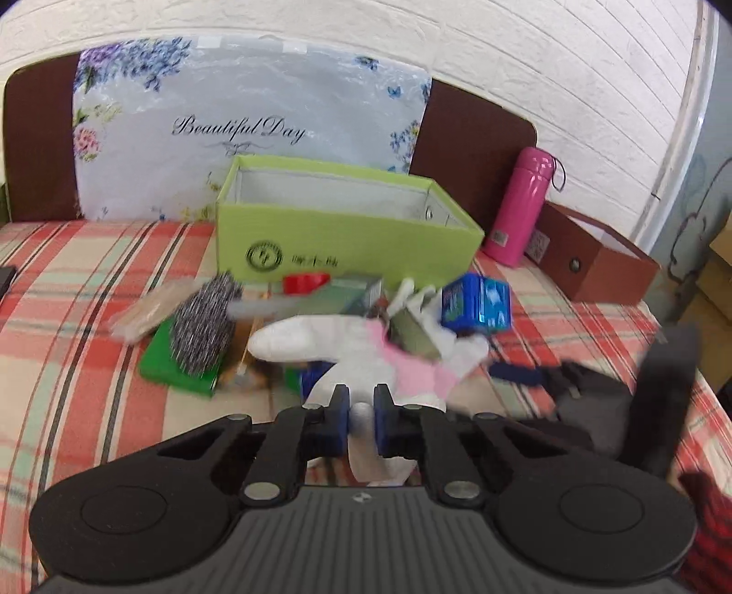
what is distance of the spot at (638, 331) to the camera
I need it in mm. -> Close to 493mm.
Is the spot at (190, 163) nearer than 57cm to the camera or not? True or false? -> true
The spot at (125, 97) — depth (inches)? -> About 11.4in.
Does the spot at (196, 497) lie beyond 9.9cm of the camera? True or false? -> false
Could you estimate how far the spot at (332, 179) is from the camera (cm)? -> I'd say 43.8cm.
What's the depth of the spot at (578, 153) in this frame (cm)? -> Roughly 51.7cm.
